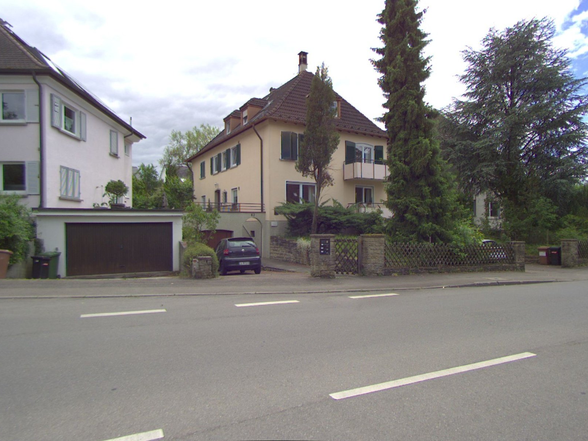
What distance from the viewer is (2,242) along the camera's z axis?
11620 millimetres

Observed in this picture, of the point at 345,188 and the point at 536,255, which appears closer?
the point at 536,255

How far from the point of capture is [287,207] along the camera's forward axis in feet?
58.6

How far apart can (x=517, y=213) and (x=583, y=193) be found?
4.53m

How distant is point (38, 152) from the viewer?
1427cm

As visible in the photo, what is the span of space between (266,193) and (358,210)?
17.8 feet

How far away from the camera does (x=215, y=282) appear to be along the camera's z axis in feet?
32.4

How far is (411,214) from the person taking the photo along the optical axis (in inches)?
562

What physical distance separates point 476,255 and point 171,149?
46084 millimetres

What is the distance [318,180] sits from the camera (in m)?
18.3

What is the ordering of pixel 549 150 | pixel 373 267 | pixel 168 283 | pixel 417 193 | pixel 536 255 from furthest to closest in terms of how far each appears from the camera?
pixel 549 150 → pixel 536 255 → pixel 417 193 → pixel 373 267 → pixel 168 283

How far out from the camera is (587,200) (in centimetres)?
2122

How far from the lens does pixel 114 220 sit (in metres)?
15.1

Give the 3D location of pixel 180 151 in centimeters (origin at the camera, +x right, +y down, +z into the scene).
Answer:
(-1731, -1012, 5463)

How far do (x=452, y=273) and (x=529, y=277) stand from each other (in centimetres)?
259

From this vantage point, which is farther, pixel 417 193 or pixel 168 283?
pixel 417 193

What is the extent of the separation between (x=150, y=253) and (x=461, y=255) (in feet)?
42.2

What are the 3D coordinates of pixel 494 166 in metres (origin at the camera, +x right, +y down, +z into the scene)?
(14.08, -3.64, 26.03)

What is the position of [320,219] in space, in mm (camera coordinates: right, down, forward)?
(1570, -25, 21517)

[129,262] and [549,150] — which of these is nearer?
[129,262]

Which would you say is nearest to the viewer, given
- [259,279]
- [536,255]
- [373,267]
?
[259,279]

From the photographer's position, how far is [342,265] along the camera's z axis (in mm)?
12739

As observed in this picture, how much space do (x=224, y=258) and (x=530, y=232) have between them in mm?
18529
